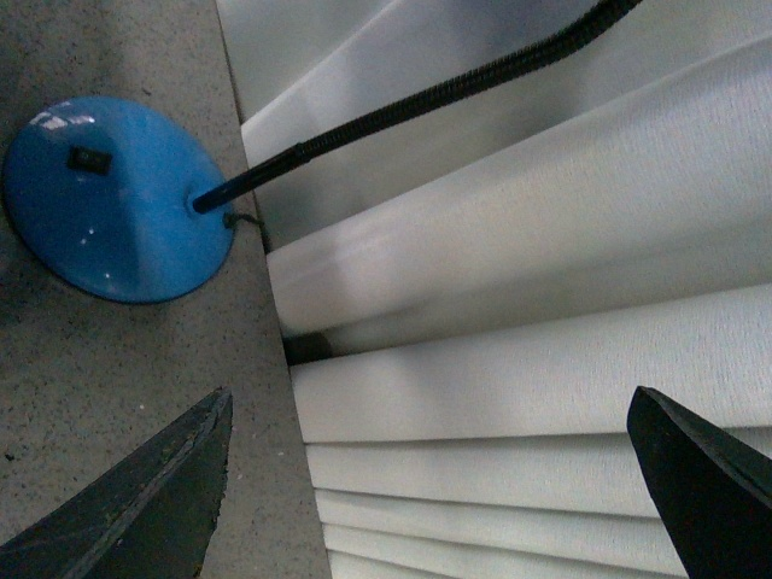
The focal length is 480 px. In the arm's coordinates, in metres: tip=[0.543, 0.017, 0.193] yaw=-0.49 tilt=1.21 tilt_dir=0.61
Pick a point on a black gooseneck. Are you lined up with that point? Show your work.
Black gooseneck: at (458, 79)
Where the gripper would land if it went straight down: (15, 474)
Offset right in the picture ≈ 0.041 m
Offset up in the picture ≈ 0.143 m
Picture right, in the arm's axes = (cos(yaw), sin(yaw)) = (cos(-0.49), sin(-0.49)) = (0.882, -0.471)
Picture up, in the arm's axes = (-sin(yaw), cos(yaw)) = (0.471, 0.882)
Move = offset right × picture right + offset up × picture up = 0.041 × (0.882, -0.471) + 0.143 × (0.471, 0.882) = (0.104, 0.107) m
Goal = tip + move = (0.543, 0.017) + (0.104, 0.107) = (0.647, 0.124) m
Length of the move = √(0.104² + 0.107²) = 0.149 m
Lined up (within 0.02 m)? 0.149 ≥ 0.02, so no
